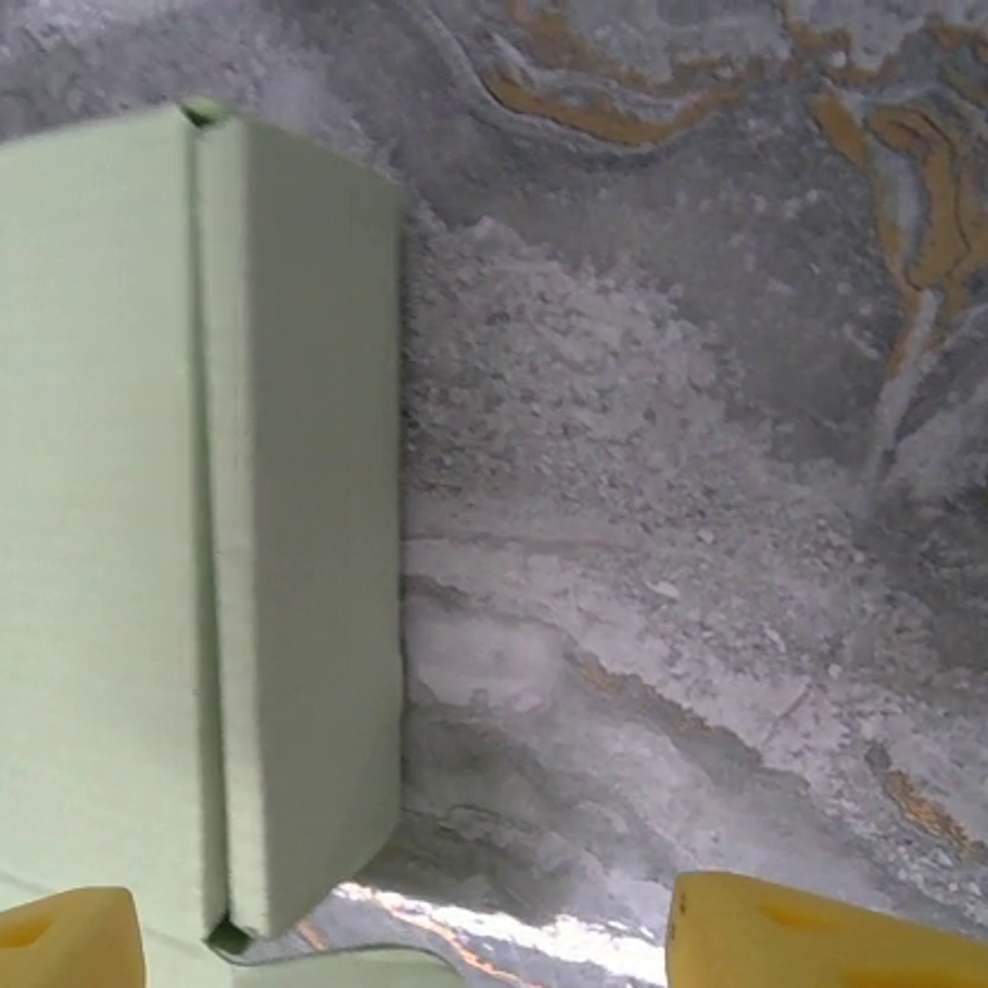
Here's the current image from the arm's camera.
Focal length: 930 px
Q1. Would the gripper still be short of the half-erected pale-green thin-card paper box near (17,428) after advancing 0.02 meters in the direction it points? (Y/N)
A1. Y

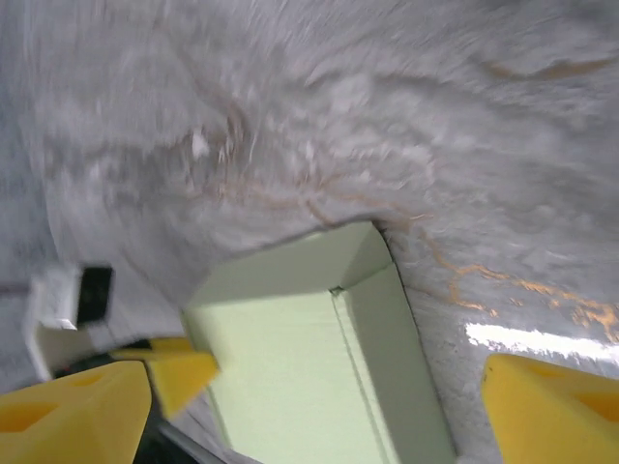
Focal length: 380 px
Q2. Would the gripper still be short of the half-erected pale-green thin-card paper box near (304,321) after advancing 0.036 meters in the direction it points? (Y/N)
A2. Y

